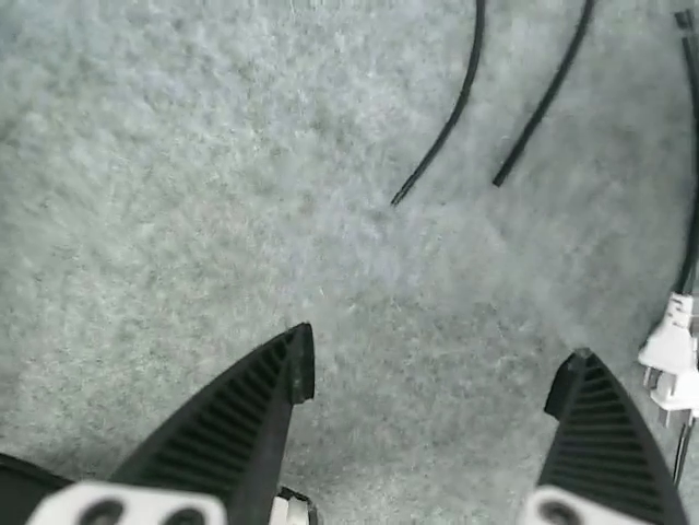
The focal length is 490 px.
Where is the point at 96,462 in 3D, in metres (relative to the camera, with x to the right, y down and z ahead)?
(-0.144, 0.109, 0.270)

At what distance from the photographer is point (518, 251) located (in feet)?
0.786

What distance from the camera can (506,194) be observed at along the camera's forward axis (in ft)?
0.754

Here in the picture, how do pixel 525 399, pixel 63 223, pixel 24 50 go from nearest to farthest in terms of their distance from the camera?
pixel 24 50 → pixel 63 223 → pixel 525 399

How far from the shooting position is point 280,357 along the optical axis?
11.5 centimetres

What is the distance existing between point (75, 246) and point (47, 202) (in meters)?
0.023

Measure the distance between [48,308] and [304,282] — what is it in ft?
0.408

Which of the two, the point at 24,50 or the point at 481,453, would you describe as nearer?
the point at 24,50

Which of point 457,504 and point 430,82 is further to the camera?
point 457,504

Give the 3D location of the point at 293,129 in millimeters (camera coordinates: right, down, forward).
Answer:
(-29, -58, 216)

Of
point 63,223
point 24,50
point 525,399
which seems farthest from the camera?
point 525,399

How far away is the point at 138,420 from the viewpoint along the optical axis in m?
0.262

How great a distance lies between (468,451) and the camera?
27.7 cm

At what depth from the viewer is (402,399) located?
10.38 inches

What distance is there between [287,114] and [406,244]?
0.080m

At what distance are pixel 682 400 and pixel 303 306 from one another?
0.204m

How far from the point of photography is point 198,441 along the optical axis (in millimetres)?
87

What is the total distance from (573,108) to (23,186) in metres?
0.247

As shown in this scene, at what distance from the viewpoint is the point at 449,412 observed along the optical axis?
268mm

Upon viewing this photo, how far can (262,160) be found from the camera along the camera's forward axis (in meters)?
0.220

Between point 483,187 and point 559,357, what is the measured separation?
10.2 cm

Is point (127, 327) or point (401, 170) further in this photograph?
point (127, 327)

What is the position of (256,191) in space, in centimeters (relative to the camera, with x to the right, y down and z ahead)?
(-4.8, -3.2, 22.5)
